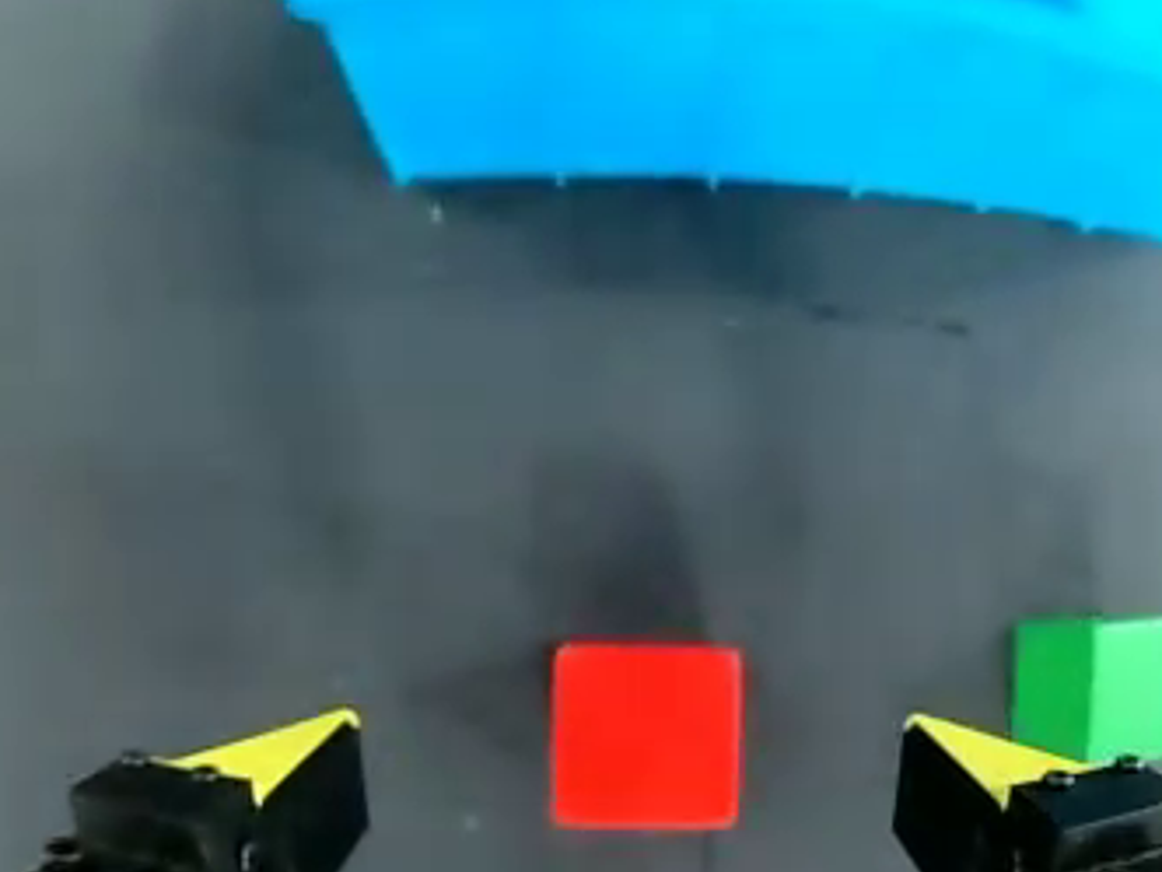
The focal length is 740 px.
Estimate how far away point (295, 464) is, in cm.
14.3
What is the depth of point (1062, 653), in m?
0.128
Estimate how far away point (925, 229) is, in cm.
16.4
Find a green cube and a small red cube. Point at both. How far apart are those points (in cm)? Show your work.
Green cube: at (1100, 684), depth ≈ 11.7 cm
Small red cube: at (642, 709), depth ≈ 11.1 cm
Gap in the image plane ≈ 8.9 cm
Depth gap = 11.7 - 11.1 = 0.6 cm
Straight-line distance = sqrt(gap in the image plane^2 + depth gap^2) = sqrt(8.9^2 + 0.6^2) = 8.9 cm
